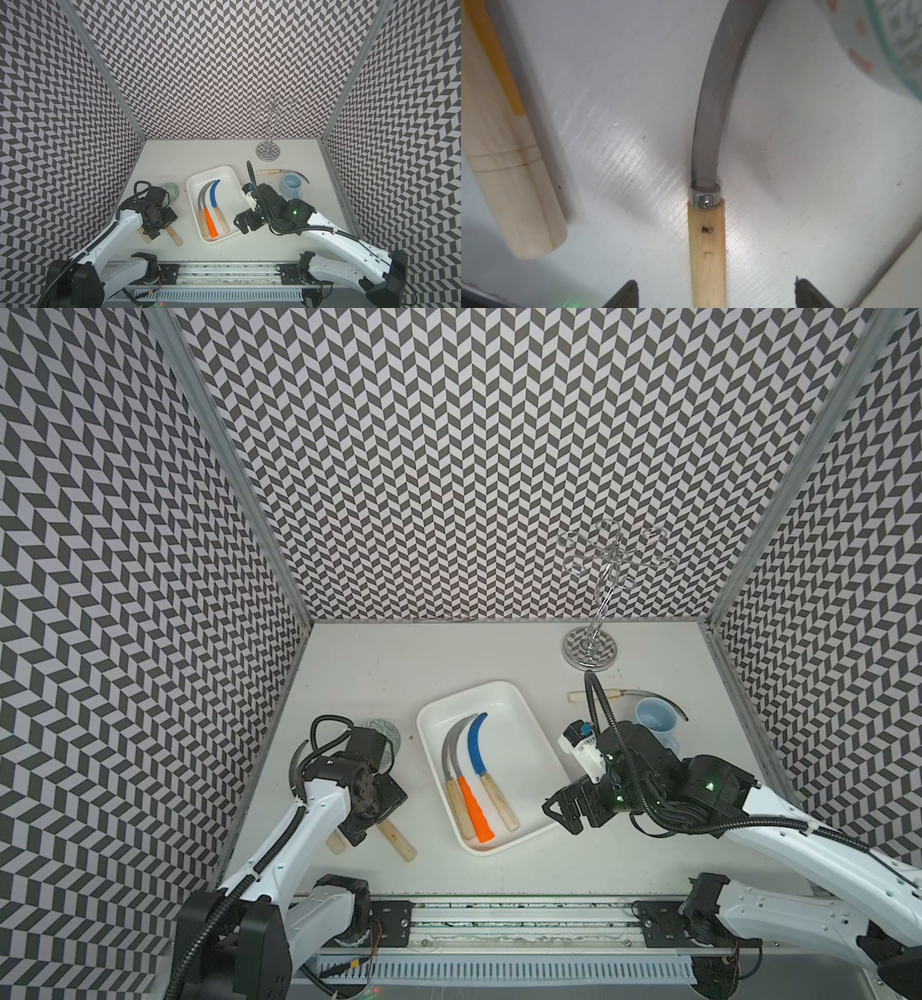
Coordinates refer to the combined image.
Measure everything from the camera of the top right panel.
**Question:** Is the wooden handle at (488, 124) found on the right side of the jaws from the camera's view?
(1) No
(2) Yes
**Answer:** (1)

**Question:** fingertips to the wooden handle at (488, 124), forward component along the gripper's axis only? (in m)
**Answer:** 0.014 m

